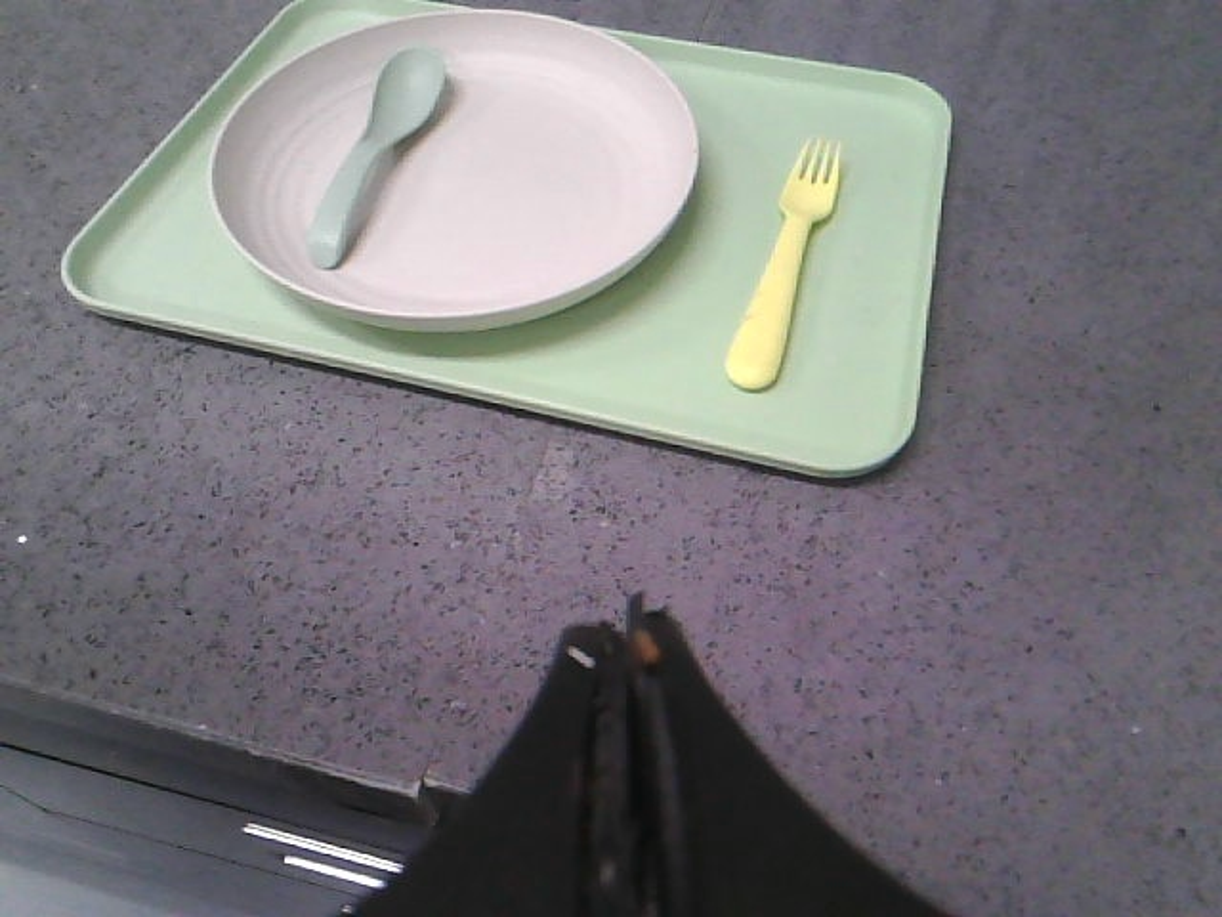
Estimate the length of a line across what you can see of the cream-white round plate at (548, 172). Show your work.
True size ≈ 21.8 cm
Opposite edges: (210, 170), (694, 170)
Size in pixels = 694 − 210 = 484 px
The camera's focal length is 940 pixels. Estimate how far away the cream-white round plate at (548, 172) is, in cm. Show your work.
Distance from the camera = focal length × true size ÷ size in pixels = 940 × 21.8 ÷ 484 = 42.3 cm
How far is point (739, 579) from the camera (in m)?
0.336
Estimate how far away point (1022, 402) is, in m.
0.383
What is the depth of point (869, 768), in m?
0.297
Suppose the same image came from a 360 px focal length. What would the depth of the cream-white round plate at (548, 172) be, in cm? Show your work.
Distance from the camera = focal length × true size ÷ size in pixels = 360 × 21.8 ÷ 484 = 16.2 cm
